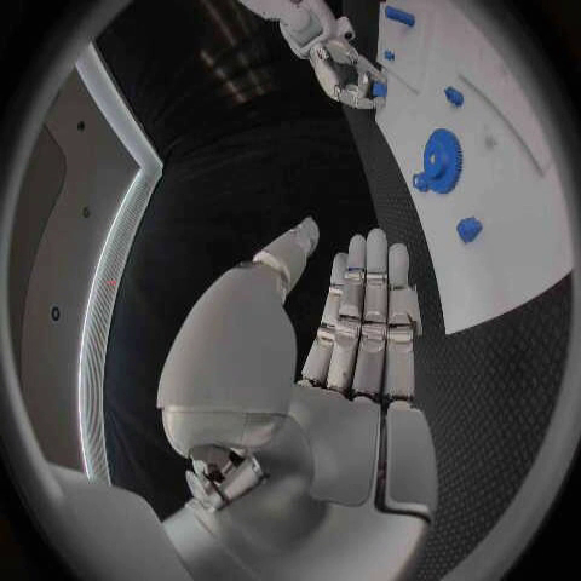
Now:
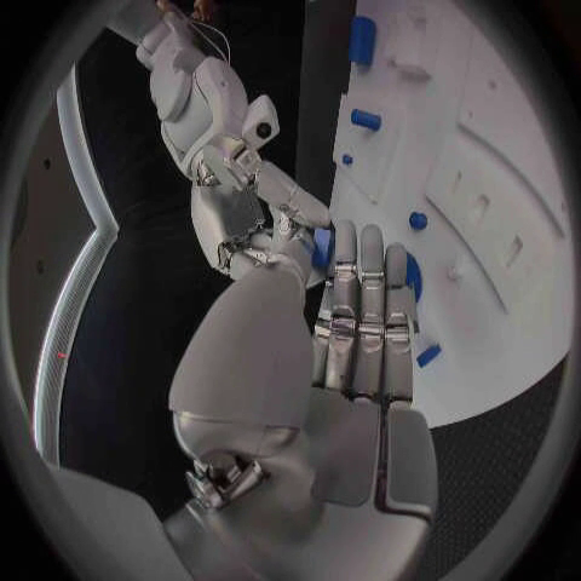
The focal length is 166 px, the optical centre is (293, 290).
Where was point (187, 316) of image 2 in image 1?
[232, 233]
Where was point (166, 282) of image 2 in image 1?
[211, 205]
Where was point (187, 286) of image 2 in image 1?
[231, 206]
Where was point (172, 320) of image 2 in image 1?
[218, 238]
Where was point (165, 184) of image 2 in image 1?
[203, 117]
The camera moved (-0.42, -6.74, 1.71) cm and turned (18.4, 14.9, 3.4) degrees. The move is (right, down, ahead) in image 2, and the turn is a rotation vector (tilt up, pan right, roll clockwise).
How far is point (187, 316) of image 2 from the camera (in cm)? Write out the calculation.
Same point in image 1: (232, 233)
Lens distortion: too large to triangulate
Depth ≈ 75.7 cm
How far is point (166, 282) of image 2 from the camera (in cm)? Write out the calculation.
Same point in image 1: (211, 205)
Lens distortion: too large to triangulate
Depth ≈ 85.4 cm
